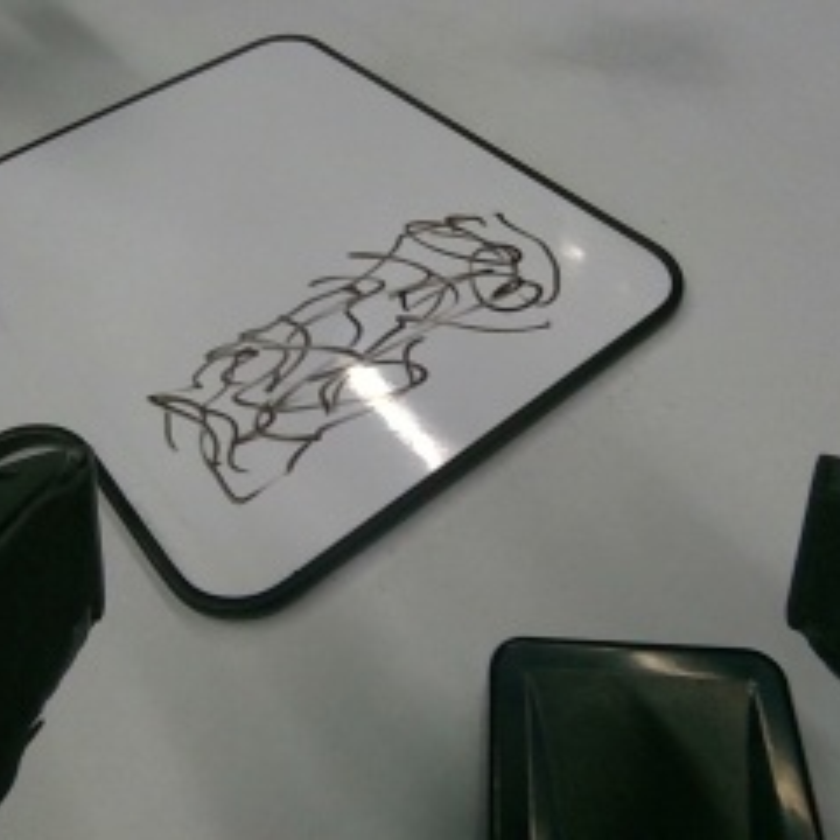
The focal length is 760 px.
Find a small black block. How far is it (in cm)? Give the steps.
Position in the image: (649, 736)
Edges: (491, 738), (799, 738)
Span in pixels = 799 - 491 = 308 px
True span ≈ 4.8 cm
Depth = focal length × true span / span in pixels = 760 × 4.8 / 308 = 11.8 cm
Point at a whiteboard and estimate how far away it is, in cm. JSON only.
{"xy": [292, 264], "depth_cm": 22.7}
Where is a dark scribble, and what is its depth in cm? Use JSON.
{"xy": [355, 344], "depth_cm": 20.5}
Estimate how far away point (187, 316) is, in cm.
21.7
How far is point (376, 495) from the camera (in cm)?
17.6
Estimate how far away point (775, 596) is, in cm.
15.9
